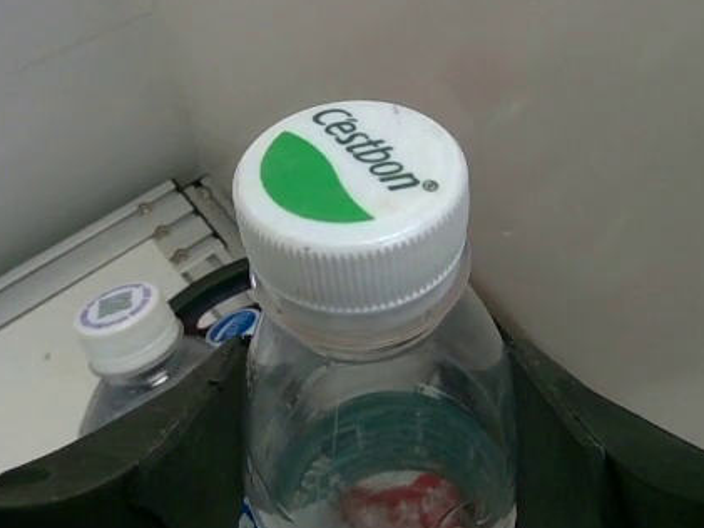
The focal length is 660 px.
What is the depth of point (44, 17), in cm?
42.2
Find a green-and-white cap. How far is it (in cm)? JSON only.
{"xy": [352, 191], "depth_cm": 9.9}
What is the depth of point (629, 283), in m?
0.254
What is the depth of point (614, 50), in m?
0.200
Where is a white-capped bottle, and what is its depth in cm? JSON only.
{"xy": [382, 450], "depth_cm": 11.9}
